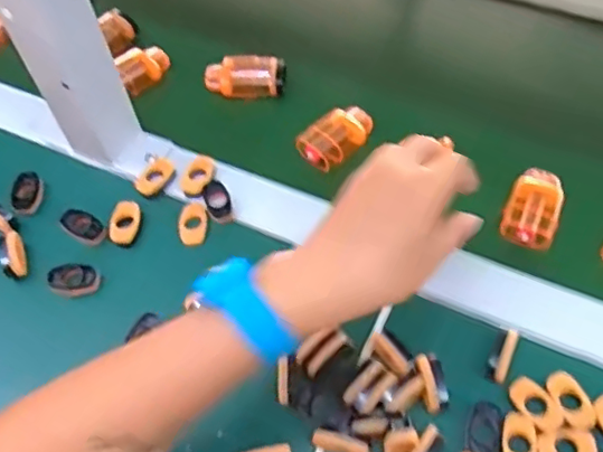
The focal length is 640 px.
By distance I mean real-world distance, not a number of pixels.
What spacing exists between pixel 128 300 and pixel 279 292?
0.545ft

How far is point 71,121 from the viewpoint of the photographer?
46.3 centimetres

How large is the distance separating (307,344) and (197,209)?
140 millimetres

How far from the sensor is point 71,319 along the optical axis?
1.438ft

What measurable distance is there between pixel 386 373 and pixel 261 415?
0.079 meters

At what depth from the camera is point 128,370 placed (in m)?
0.292

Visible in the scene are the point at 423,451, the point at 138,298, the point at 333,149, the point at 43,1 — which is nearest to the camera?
the point at 423,451

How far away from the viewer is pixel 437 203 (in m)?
0.342

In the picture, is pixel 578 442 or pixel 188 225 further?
pixel 188 225

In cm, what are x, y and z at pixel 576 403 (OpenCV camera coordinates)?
(16.3, 10.5, 37.3)

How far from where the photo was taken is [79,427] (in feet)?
0.896

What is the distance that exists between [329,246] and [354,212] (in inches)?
0.90

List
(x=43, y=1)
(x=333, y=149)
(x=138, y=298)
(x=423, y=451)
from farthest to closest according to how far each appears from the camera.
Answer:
(x=333, y=149) > (x=138, y=298) > (x=43, y=1) > (x=423, y=451)

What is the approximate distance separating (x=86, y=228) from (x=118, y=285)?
52 millimetres

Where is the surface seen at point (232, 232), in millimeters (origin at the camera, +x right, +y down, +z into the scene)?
(-50, 4, 466)

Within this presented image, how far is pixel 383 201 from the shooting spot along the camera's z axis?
1.081ft

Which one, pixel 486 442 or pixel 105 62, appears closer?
pixel 486 442

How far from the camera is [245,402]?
38.5 cm

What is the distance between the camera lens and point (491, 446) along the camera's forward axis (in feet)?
1.178

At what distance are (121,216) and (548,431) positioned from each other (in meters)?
0.316

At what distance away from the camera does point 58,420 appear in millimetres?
274

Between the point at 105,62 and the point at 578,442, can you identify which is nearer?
the point at 578,442

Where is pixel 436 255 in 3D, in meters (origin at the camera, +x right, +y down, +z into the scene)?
(0.073, 0.016, 0.341)
